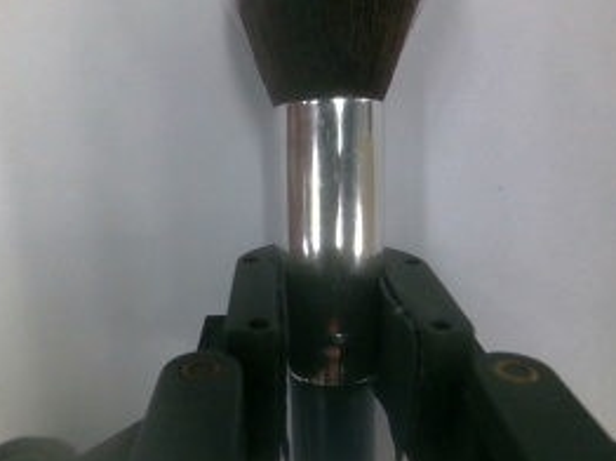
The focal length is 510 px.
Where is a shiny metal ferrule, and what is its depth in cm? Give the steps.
Position in the image: (332, 123)
Opposite edges: (332, 99), (339, 384)
Apparent size = √((339 − 332)² + (384 − 99)²) = 285 px
Real size ≈ 4.3 cm
Depth = focal length × real size ÷ apparent size = 510 × 4.3 ÷ 285 = 7.7 cm
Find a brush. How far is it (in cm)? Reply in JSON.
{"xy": [325, 22], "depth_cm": 7.3}
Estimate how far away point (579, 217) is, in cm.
10.5
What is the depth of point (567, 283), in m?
0.106
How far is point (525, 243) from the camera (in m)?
0.106
